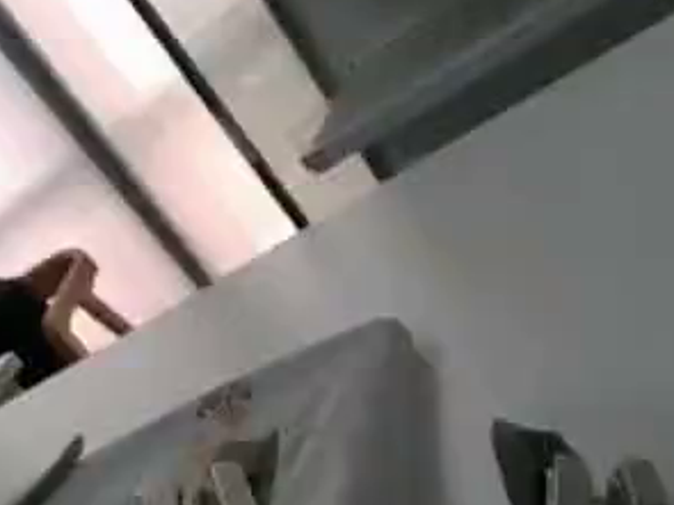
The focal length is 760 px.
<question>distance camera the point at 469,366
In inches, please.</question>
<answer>Roughly 12.7in from the viewpoint.</answer>
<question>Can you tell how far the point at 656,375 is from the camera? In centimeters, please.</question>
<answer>I'd estimate 24.9cm.</answer>
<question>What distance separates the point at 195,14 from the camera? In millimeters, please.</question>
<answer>1731mm, roughly.</answer>
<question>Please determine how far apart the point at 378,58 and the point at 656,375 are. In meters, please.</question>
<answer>I'd say 1.253m.</answer>
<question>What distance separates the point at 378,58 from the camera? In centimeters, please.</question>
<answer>143.5cm.</answer>
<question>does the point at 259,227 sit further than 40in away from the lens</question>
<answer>Yes.</answer>
